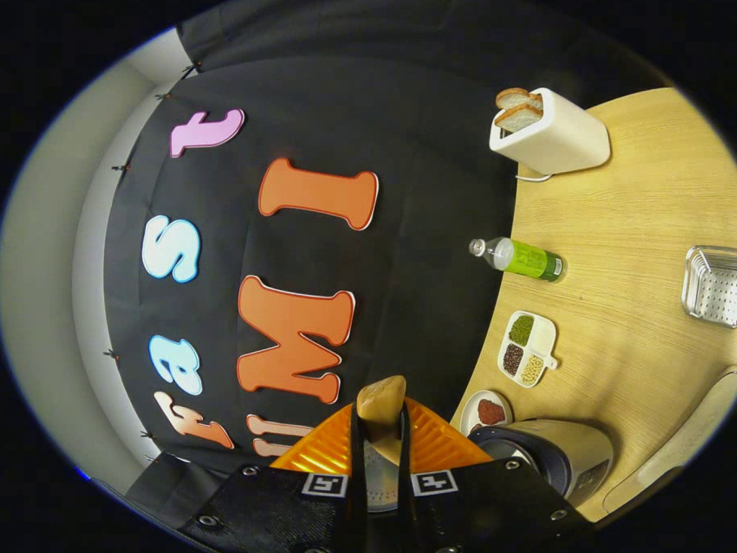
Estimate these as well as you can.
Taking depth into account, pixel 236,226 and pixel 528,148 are 689 millimetres apart.
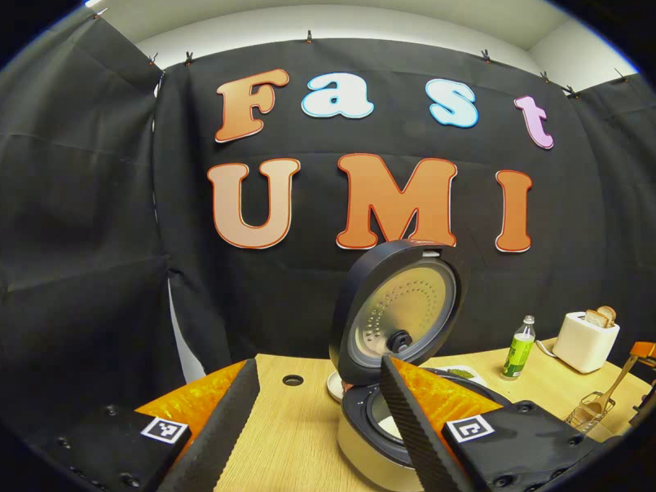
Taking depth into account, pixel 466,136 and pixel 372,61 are 459 millimetres apart.
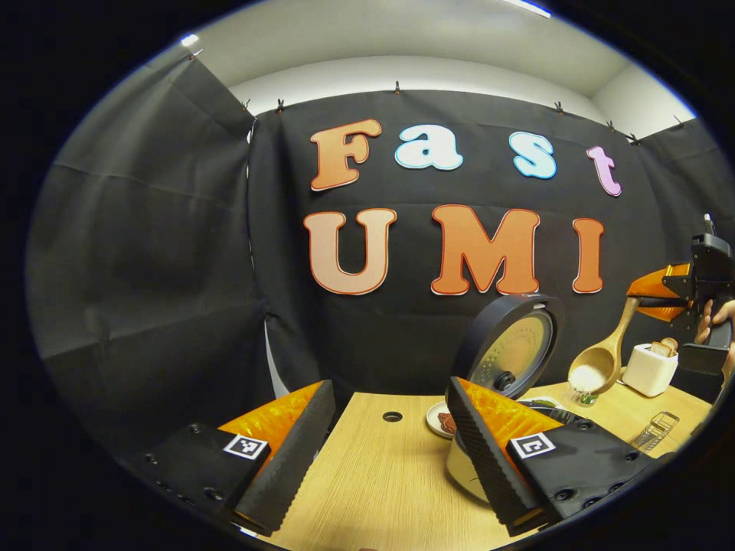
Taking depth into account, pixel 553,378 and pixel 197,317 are 1237 millimetres apart.
